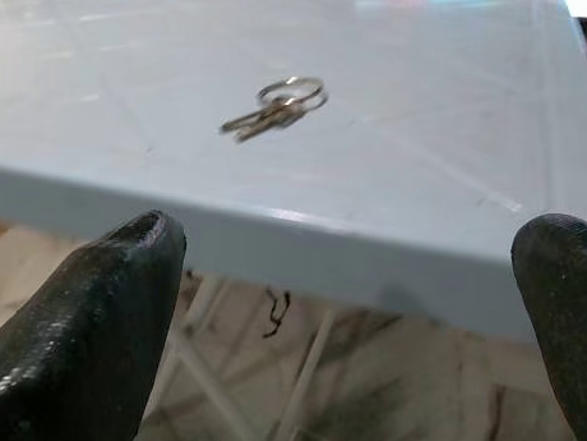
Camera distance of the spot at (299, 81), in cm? Roughly 34.0 cm.
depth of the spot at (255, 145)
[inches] Looks like 10.5 in.
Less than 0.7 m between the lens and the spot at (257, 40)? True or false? true
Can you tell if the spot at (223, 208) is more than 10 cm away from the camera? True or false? true
